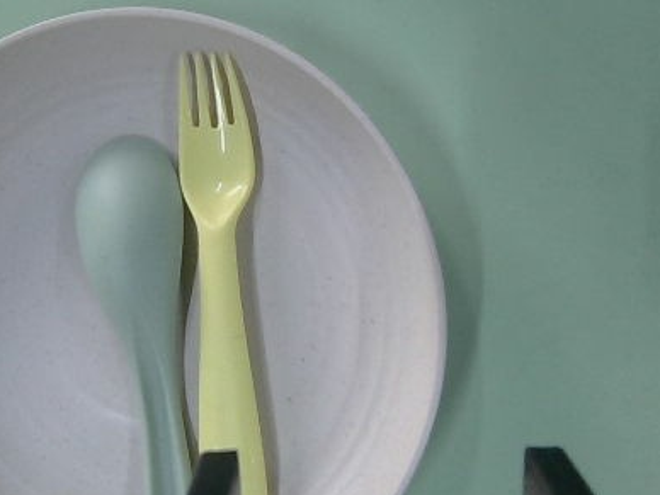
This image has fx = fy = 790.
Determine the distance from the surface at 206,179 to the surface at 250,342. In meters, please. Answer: 0.057 m
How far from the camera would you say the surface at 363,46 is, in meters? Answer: 0.266 m
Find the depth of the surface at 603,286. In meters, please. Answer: 0.260 m
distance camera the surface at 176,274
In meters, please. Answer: 0.262 m
